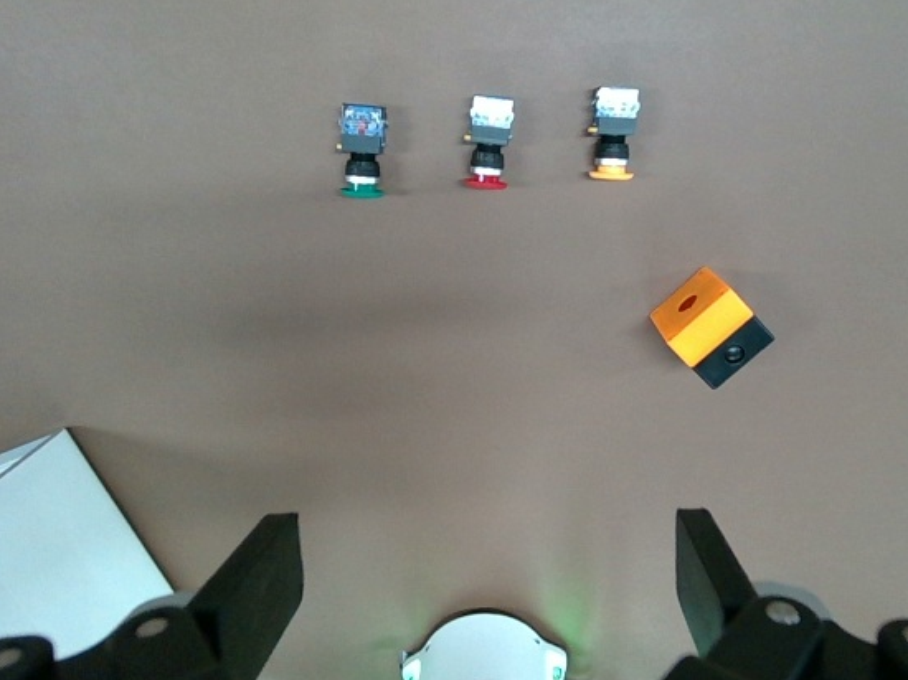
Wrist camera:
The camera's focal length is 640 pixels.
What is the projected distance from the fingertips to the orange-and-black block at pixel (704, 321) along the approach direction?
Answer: It's 381 mm.
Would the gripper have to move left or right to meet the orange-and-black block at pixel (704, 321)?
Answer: From what I can see, right.
